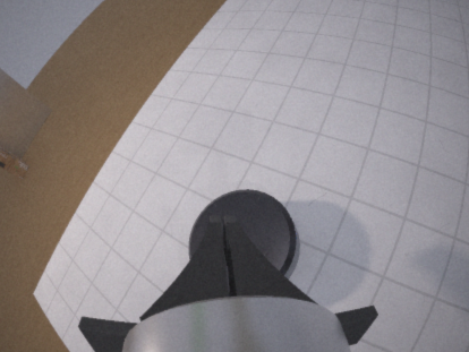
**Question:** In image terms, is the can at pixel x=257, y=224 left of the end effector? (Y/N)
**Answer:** N

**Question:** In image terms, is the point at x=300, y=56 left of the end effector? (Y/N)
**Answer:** N

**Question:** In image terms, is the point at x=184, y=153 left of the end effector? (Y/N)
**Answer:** Y

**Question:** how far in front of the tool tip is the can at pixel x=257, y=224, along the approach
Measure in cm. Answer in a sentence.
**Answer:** The remaining forward travel before the fingers are even with the can at pixel x=257, y=224 is 2.6 centimetres.

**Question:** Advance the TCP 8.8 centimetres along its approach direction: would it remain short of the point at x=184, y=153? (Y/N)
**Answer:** Y

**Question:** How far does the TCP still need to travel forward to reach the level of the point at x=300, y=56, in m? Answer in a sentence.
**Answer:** The approach depth from the fingertips to the point at x=300, y=56 is about 0.195 metres.

